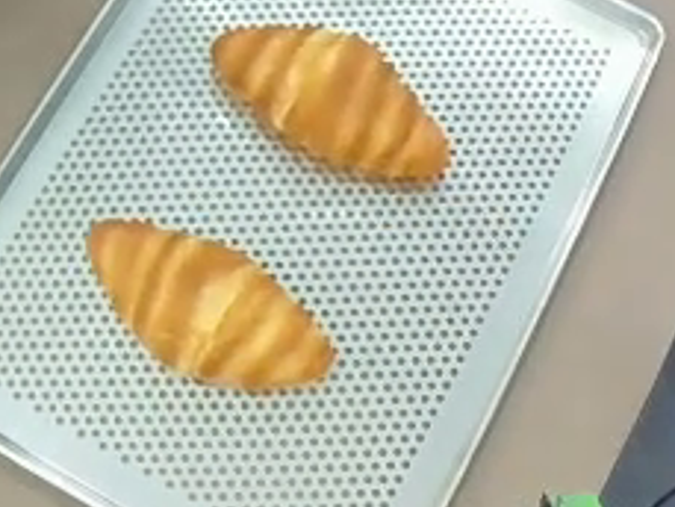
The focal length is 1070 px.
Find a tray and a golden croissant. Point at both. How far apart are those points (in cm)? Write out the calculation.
Tray: at (302, 496), depth ≈ 55.1 cm
Golden croissant: at (322, 86), depth ≈ 56.8 cm
Difference in the image plane ≈ 21.8 cm
Depth difference = 56.8 − 55.1 = 1.7 cm
Distance = √(difference in the image plane² + depth difference²) = √(21.8² + 1.7²) = 21.9 cm
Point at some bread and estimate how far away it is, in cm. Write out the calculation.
Location: (196, 299)
Edges: (94, 273), (334, 353)
Apparent size = √((334 − 94)² + (353 − 273)²) = 253 px
Real size ≈ 13.4 cm
Distance = focal length × real size / apparent size = 1070 × 13.4 / 253 = 56.7 cm
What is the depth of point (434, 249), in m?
0.586
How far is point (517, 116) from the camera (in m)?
0.606
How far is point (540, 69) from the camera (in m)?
0.615
